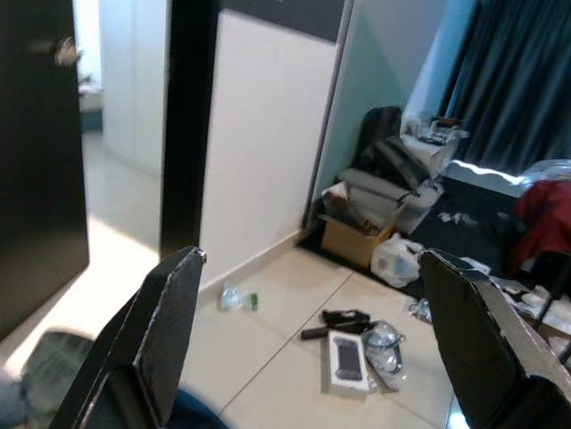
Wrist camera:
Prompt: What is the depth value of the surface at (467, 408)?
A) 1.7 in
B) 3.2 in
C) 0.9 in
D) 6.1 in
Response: B

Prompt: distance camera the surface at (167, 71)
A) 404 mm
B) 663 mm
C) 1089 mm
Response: C

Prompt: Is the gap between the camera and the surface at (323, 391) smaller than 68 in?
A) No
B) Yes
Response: B

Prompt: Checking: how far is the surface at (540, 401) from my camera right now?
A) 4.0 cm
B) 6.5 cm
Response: B

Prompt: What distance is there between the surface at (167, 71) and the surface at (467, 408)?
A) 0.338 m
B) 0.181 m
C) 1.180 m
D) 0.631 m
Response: C

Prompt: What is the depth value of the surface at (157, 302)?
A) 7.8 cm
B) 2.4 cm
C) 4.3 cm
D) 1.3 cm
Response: A

